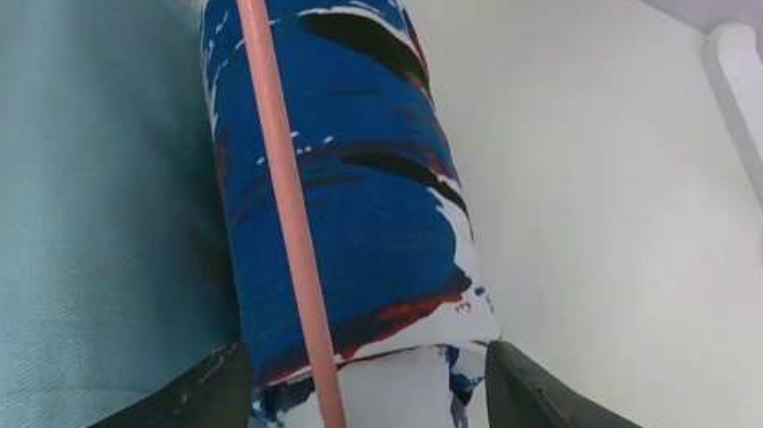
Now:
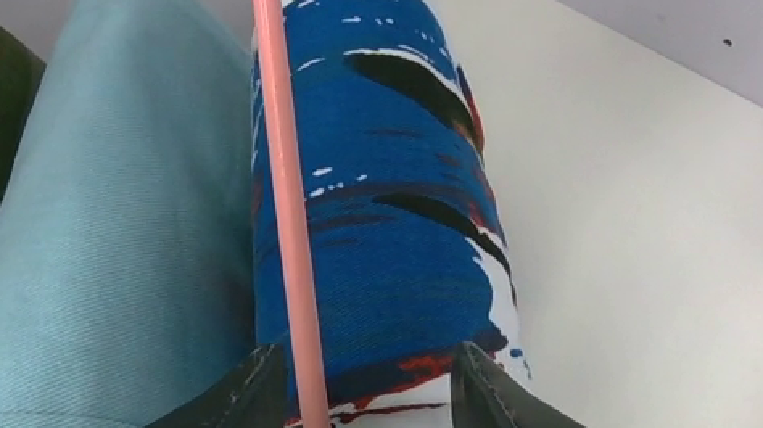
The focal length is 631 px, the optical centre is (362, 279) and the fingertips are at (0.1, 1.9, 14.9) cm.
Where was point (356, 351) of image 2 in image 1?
[338, 307]
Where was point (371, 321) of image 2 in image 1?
[348, 277]
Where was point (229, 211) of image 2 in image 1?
[189, 171]
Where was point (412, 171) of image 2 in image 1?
[375, 129]
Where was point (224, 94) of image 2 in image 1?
[169, 49]
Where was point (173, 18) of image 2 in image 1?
out of view
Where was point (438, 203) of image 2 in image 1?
[400, 158]
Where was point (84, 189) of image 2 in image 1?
[48, 165]
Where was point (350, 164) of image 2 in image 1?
[315, 127]
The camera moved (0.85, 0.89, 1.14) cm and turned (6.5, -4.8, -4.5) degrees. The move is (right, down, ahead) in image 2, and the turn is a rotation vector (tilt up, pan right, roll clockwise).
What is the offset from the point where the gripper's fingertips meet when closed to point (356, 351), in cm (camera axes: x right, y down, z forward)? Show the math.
Same point in image 1: (338, 307)
Lens distortion: small
Corrected for the turn = (338, 307) rotated by (-6.5, 4.8, 4.5) degrees = (386, 379)
Parallax in x = 386 - 356 = 30 px
Pixels from centre = 386 - 362 = 24 px
Depth = (focal length * move right - pixels from centre * move ahead) / parallax = (631 * 0.85 - 24 * 1.14) / 30 = (536.35 - 27.36) / 30 = 508.99 / 30 = 17.0 cm
Right of the camera = (x - centre x) * depth / focal length = (356 - 362) * 17.0 / 631 = -0.2 cm
Down from the camera = (y - centre y) * depth / focal length = (351 - 279) * 17.0 / 631 = 1.9 cm
Offset = (right, down, depth) - fingertips = (-0.2, 1.9, 17.0) - (0.1, 1.9, 14.9) = (-0.3, 0.0, 2.1) cm
Between the fingers? maybe
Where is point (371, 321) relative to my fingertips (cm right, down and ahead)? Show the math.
Same point in image 1: (348, 277)
Lens distortion: small
Corrected for the turn = (348, 277) rotated by (-6.5, 4.8, 4.5) degrees = (398, 350)
Parallax in y = 350 - 321 = 29 px
Pixels from centre = 350 - 279 = 71 px
Depth = (focal length * move down - pixels from centre * move ahead) / parallax = (631 * 0.89 - 71 * 1.14) / 29 = (561.59 - 80.94) / 29 = 480.65 / 29 = 16.6 cm
Right of the camera = (x - centre x) * depth / focal length = (371 - 362) * 16.6 / 631 = 0.2 cm
Down from the camera = (y - centre y) * depth / focal length = (321 - 279) * 16.6 / 631 = 1.1 cm
Offset = (right, down, depth) - fingertips = (0.2, 1.1, 16.6) - (0.1, 1.9, 14.9) = (0.1, -0.8, 1.7) cm
Between the fingers? no
